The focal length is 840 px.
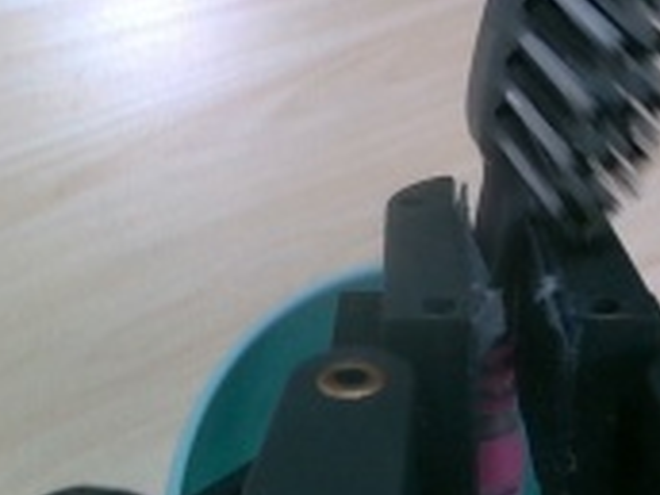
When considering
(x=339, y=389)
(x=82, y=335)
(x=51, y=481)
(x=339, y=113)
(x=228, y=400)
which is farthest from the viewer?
(x=339, y=113)

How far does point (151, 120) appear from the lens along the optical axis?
300 millimetres

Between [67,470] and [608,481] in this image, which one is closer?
[608,481]

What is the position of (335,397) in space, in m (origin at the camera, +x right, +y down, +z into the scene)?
(0.001, 0.013, 0.071)

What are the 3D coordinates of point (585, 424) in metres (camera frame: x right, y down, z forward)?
(0.024, 0.017, 0.078)

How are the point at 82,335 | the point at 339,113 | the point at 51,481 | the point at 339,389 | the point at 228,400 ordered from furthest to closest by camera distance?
the point at 339,113, the point at 82,335, the point at 51,481, the point at 228,400, the point at 339,389

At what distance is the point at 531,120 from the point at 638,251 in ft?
0.73

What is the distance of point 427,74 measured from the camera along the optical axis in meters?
0.33

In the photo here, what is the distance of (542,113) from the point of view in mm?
85

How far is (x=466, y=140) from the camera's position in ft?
1.02

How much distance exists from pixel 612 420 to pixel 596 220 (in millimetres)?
21

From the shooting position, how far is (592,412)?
0.08m

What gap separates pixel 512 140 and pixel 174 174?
211 millimetres

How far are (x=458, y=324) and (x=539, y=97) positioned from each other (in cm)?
2.6

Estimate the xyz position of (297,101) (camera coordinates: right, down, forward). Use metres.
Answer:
(-0.011, -0.055, 0.313)

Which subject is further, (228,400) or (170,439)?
(170,439)

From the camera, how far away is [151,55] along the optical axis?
1.051ft

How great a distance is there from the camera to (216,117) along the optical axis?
0.30m

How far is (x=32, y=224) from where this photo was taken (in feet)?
0.88

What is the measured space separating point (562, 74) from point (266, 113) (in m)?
0.23

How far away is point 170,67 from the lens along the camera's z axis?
317mm
